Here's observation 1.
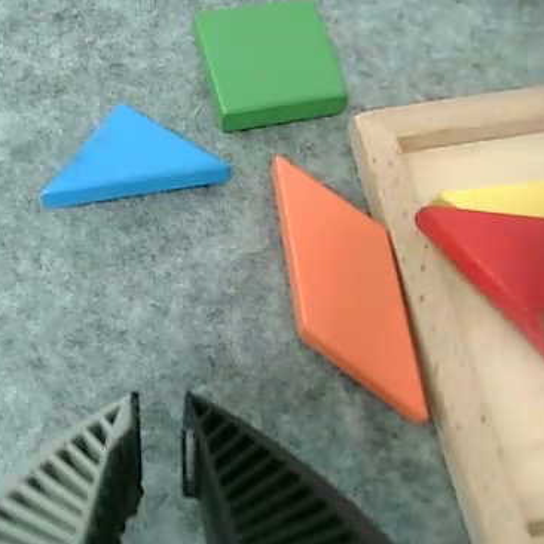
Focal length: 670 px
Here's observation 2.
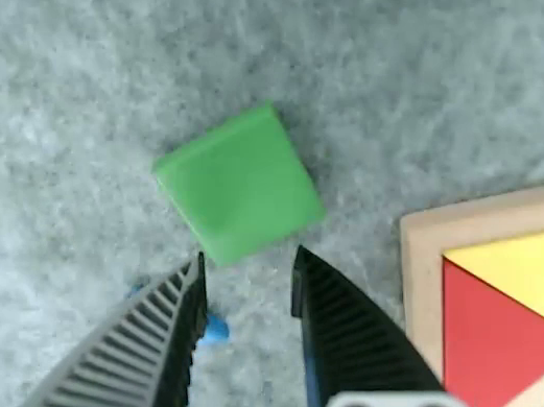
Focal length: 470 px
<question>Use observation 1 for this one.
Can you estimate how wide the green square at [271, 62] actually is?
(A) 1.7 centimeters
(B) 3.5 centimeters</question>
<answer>(B) 3.5 centimeters</answer>
